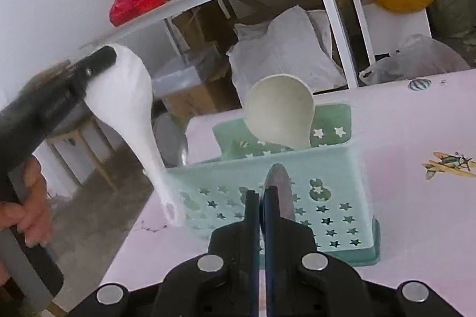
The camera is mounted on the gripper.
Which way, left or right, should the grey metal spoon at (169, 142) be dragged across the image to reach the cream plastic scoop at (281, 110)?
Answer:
right
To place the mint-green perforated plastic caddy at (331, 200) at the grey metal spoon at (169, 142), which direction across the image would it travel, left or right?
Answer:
left
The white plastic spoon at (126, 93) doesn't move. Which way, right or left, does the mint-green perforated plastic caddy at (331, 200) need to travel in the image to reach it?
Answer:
left
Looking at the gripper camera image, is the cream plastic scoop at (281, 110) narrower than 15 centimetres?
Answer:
yes
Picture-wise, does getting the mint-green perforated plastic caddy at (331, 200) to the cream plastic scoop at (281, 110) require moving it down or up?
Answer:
up
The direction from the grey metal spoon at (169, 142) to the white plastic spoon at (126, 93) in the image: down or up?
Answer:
up
